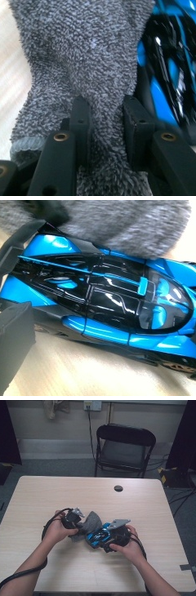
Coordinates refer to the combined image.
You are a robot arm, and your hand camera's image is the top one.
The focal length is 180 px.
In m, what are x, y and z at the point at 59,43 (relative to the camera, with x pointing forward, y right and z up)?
(0.086, -0.019, 0.027)

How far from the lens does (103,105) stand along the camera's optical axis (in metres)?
0.078

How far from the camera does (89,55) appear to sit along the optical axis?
0.266ft

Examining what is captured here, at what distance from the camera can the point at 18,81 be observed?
13.0cm

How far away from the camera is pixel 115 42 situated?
8.5cm

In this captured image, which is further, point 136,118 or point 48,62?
point 48,62

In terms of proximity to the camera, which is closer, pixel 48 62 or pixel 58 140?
pixel 58 140

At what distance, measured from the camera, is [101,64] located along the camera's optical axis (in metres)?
0.081

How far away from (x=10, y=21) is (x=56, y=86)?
3.50 inches

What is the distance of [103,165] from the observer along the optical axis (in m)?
0.073

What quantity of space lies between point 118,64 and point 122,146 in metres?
0.037

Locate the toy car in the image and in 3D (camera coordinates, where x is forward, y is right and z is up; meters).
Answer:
(183,77), at (0.117, 0.054, 0.013)

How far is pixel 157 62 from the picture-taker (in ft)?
0.388

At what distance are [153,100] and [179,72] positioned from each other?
0.085ft

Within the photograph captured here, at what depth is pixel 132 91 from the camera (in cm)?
11.0

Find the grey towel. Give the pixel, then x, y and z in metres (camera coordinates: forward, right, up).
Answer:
(85,52), at (0.082, -0.006, 0.021)

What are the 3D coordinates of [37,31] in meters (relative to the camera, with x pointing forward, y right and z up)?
(0.088, -0.031, 0.034)

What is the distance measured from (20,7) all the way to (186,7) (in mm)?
125

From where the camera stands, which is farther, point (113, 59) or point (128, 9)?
point (128, 9)
